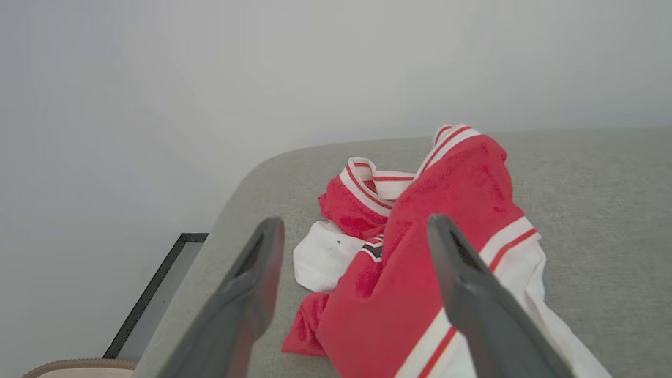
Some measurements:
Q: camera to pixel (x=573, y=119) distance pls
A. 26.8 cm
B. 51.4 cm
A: B.
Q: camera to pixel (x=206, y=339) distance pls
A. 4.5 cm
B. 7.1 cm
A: B.
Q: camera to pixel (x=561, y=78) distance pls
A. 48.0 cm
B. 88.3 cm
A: A.
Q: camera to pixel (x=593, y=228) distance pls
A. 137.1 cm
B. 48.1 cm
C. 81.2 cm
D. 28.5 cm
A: D.
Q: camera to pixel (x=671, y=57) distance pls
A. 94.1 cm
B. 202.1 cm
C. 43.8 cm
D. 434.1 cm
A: C.
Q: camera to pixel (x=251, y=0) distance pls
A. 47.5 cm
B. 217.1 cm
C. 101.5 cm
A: A.
